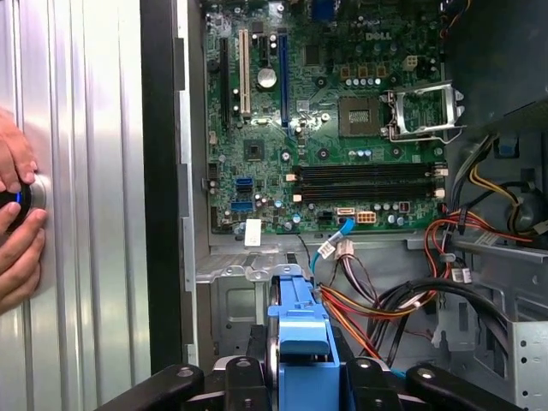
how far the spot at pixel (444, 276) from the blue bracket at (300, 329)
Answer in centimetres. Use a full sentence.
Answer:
Going straight from the spot at pixel (444, 276) to the blue bracket at (300, 329) covers 25.3 cm.
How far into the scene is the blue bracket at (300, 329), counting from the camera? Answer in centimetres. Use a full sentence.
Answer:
From the lens, the blue bracket at (300, 329) is about 11.8 cm away.
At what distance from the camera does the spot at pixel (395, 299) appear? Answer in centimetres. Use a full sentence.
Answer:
The image puts the spot at pixel (395, 299) at a depth of 30.6 cm.
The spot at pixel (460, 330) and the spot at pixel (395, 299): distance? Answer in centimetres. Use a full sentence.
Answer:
In the real scene, the spot at pixel (460, 330) and the spot at pixel (395, 299) are separated by 6.5 cm, point to point.
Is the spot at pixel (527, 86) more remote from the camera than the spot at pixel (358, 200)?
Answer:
no
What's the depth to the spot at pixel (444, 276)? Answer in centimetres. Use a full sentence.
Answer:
In this image, the depth of the spot at pixel (444, 276) is roughly 31.9 cm.
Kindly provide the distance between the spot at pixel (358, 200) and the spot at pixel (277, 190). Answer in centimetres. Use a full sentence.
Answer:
The vector from the spot at pixel (358, 200) to the spot at pixel (277, 190) has a length of 8.3 cm.
